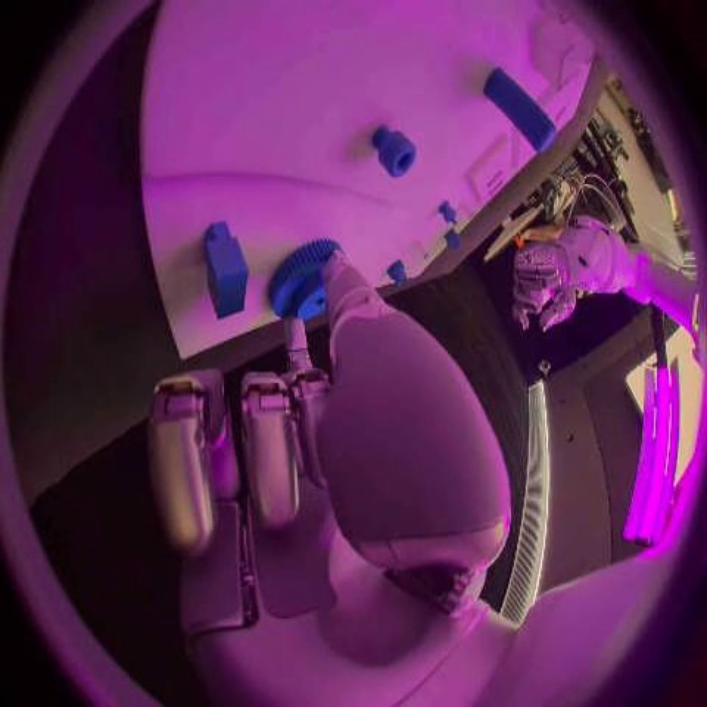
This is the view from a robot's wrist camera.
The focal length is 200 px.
Which sits closer to the camera, the spot at pixel 267,274 or the spot at pixel 477,224, in this frame?
=> The spot at pixel 267,274
I need to know which of the spot at pixel 326,205 and the spot at pixel 522,411 is farther from the camera.
=> The spot at pixel 522,411
the spot at pixel 234,274 vs the spot at pixel 202,304, which is further away
=> The spot at pixel 202,304
How much distance lies between the spot at pixel 267,274 and the spot at pixel 234,274, point to point, in m? Round it.
=> 0.05 m
Quick one: depth of the spot at pixel 318,258, in m? Round it.
=> 0.11 m
